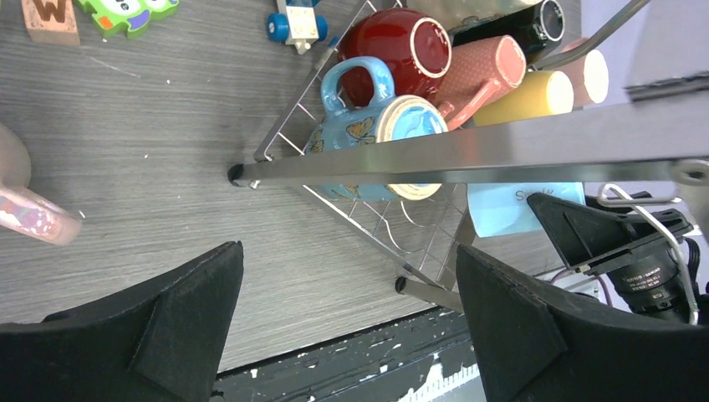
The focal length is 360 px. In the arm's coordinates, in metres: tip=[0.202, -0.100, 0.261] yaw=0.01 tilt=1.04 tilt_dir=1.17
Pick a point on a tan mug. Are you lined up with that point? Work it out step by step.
Tan mug: at (30, 215)
Where the gripper would land if lowered vertically: (211, 229)
Offset right in the image ~ -0.122 m
Offset up in the image ~ 0.013 m
Image right, in the arm's axes = (cos(yaw), sin(yaw)) = (cos(0.01), sin(0.01)) = (1.000, 0.010)
Image up, in the arm's axes = (-sin(yaw), cos(yaw)) = (-0.010, 1.000)
Move = offset right * image right + offset up * image up = -0.122 * (1.000, 0.010) + 0.013 * (-0.010, 1.000) = (-0.122, 0.012) m
Goal = tip + move = (0.202, -0.100) + (-0.122, 0.012) = (0.080, -0.088) m
Distance to move = sqrt((-0.122)**2 + 0.012**2) = 0.123 m
Lined up (within 0.02 m)? 0.123 >= 0.02, so no
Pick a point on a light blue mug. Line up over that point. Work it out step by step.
Light blue mug: at (397, 117)
Where the gripper would land if lowered vertically: (211, 229)
Offset right in the image ~ 0.095 m
Offset up in the image ~ 0.086 m
Image right, in the arm's axes = (cos(yaw), sin(yaw)) = (cos(0.01), sin(0.01)) = (1.000, 0.010)
Image up, in the arm's axes = (-sin(yaw), cos(yaw)) = (-0.010, 1.000)
Move = offset right * image right + offset up * image up = 0.095 * (1.000, 0.010) + 0.086 * (-0.010, 1.000) = (0.094, 0.087) m
Goal = tip + move = (0.202, -0.100) + (0.094, 0.087) = (0.296, -0.013) m
Distance to move = sqrt(0.094**2 + 0.087**2) = 0.128 m
Lined up to begin with (within 0.02 m)? 0.128 >= 0.02, so no
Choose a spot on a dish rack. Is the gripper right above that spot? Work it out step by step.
Dish rack: at (410, 229)
Where the gripper would land if lowered vertically: (211, 229)
Offset right in the image ~ 0.263 m
Offset up in the image ~ -0.007 m
Image right, in the arm's axes = (cos(yaw), sin(yaw)) = (cos(0.01), sin(0.01)) = (1.000, 0.010)
Image up, in the arm's axes = (-sin(yaw), cos(yaw)) = (-0.010, 1.000)
Move = offset right * image right + offset up * image up = 0.263 * (1.000, 0.010) + (-0.007) * (-0.010, 1.000) = (0.263, -0.004) m
Goal = tip + move = (0.202, -0.100) + (0.263, -0.004) = (0.465, -0.104) m
Distance to move = sqrt(0.263**2 + (-0.004)**2) = 0.263 m
Lined up (within 0.02 m)? 0.263 >= 0.02, so no
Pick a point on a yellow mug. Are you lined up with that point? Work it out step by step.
Yellow mug: at (543, 96)
Where the gripper would land if lowered vertically: (211, 229)
Offset right in the image ~ 0.333 m
Offset up in the image ~ 0.151 m
Image right, in the arm's axes = (cos(yaw), sin(yaw)) = (cos(0.01), sin(0.01)) = (1.000, 0.010)
Image up, in the arm's axes = (-sin(yaw), cos(yaw)) = (-0.010, 1.000)
Move = offset right * image right + offset up * image up = 0.333 * (1.000, 0.010) + 0.151 * (-0.010, 1.000) = (0.331, 0.154) m
Goal = tip + move = (0.202, -0.100) + (0.331, 0.154) = (0.533, 0.054) m
Distance to move = sqrt(0.331**2 + 0.154**2) = 0.365 m
Lined up (within 0.02 m)? 0.365 >= 0.02, so no
